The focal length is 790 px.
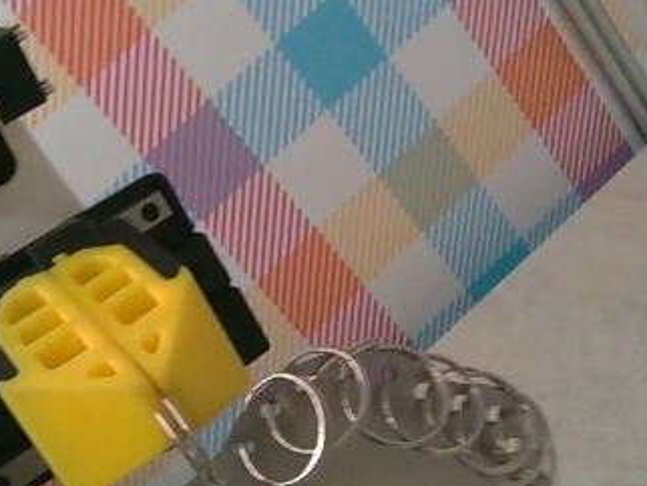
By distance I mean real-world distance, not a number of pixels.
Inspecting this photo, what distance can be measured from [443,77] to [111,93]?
0.348m

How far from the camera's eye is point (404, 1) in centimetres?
82.5

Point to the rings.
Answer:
(360, 412)

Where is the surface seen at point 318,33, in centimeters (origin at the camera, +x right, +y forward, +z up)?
(-0.5, 80.4, 21.4)

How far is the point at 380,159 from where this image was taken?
848mm

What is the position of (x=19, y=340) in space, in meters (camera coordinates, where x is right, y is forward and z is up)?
(-0.070, 0.179, -0.022)

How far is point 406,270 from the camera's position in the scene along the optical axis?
0.880m

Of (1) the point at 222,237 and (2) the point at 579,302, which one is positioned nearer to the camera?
(2) the point at 579,302

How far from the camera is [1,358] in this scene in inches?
6.89

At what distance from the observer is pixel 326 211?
84.0 cm

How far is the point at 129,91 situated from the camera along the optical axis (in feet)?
2.493

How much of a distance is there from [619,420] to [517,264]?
35.2 cm

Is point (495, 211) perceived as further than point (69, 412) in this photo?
Yes

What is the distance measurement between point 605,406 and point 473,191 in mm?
338

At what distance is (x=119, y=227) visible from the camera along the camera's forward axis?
0.689ft

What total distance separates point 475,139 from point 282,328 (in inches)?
11.67

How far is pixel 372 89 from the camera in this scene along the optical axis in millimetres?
831

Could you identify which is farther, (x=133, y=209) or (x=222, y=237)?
(x=222, y=237)
